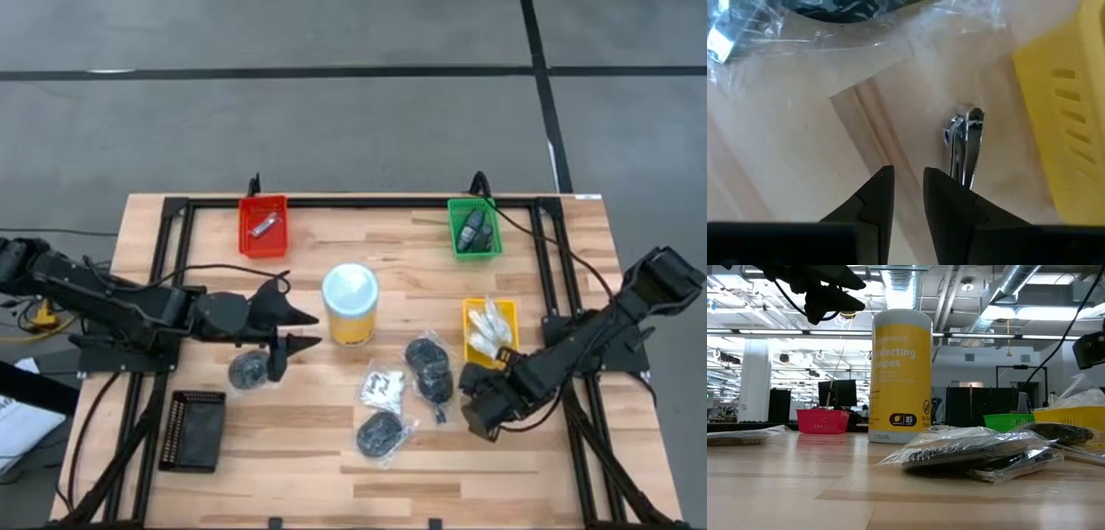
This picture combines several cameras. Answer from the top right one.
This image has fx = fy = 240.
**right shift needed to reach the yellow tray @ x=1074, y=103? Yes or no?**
yes

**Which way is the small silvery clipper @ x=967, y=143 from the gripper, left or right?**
right

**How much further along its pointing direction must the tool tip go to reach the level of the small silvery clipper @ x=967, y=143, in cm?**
1.0 cm

